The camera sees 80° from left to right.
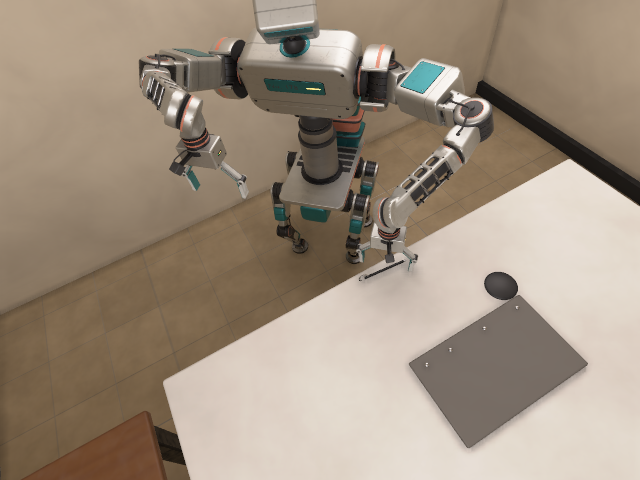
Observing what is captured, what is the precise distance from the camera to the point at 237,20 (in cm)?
170.2

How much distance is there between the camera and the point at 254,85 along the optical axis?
1.337 m

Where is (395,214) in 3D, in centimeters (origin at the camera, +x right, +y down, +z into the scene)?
(19.7, -6.6, 99.8)

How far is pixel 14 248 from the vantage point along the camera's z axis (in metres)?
1.943

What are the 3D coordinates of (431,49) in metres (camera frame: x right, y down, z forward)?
(0.692, -1.182, 2.374)

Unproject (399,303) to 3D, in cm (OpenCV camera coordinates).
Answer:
(24.2, 19.3, 116.5)

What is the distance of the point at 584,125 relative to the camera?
7.486 feet

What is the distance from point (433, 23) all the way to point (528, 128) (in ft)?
3.209

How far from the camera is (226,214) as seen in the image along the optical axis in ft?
8.026

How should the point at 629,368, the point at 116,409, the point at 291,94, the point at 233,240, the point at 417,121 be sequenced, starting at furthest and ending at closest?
the point at 417,121, the point at 233,240, the point at 116,409, the point at 291,94, the point at 629,368

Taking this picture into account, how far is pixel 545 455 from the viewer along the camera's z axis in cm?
90.5

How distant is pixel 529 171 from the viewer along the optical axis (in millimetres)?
2389

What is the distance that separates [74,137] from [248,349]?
1316 millimetres

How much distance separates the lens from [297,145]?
2.388 m

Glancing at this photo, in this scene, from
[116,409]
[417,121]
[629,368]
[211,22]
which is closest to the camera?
[629,368]

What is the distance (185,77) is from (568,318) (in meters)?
1.329

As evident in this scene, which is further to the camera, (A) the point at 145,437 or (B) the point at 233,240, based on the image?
(B) the point at 233,240

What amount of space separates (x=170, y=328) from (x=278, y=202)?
2.913 feet

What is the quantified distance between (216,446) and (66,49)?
1530mm

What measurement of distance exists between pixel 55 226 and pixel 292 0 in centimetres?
170.3

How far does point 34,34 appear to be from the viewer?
139.5 cm

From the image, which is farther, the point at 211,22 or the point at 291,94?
the point at 211,22
